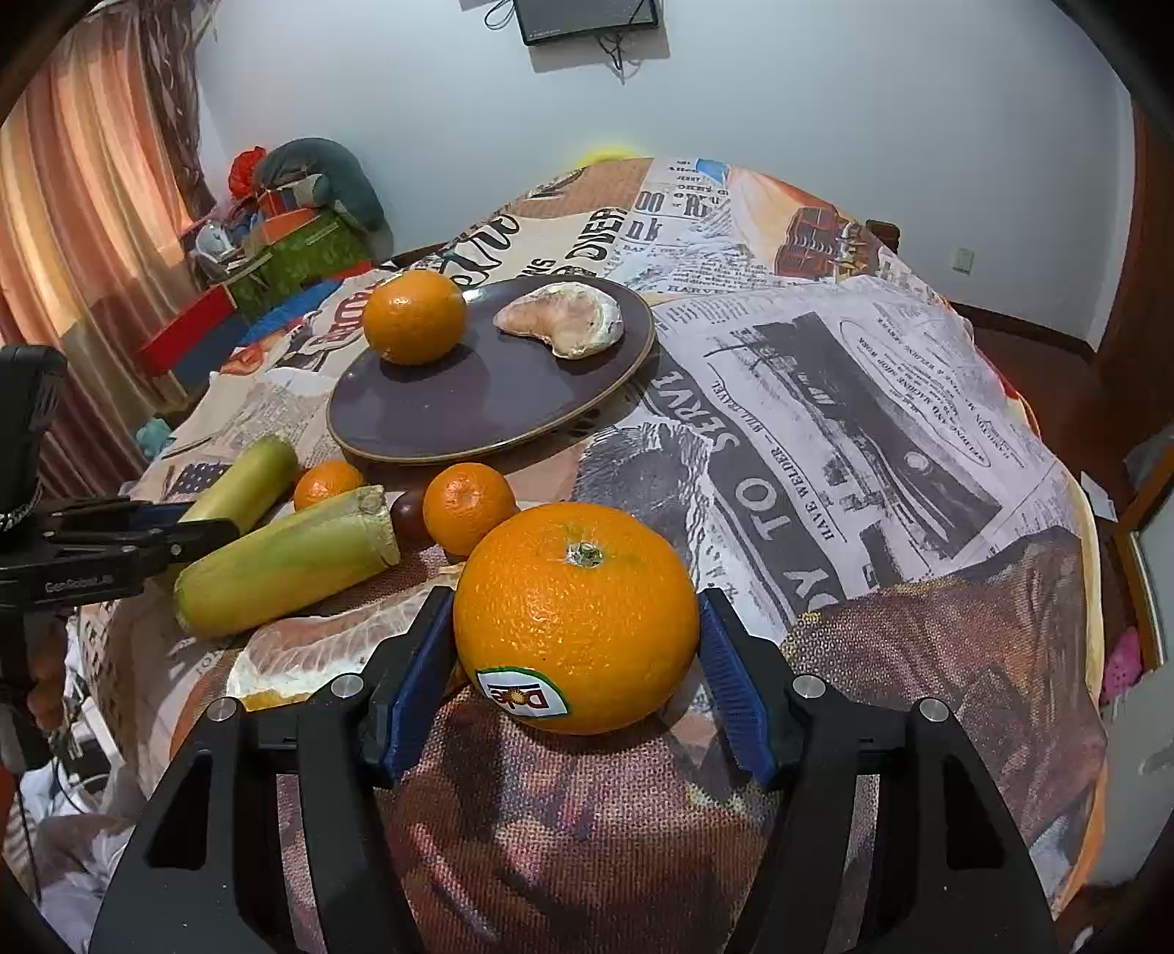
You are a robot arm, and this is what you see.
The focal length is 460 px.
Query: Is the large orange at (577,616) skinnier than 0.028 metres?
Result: No
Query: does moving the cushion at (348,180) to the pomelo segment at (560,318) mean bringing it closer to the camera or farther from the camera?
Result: Closer
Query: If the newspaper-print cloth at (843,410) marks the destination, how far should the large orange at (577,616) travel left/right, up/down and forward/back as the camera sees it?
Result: 0.132 metres to the right, then 0.065 metres up, then 0.102 metres forward
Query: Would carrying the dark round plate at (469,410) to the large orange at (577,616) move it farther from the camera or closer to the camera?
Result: Closer
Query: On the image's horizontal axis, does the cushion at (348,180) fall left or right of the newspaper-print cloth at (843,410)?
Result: Left
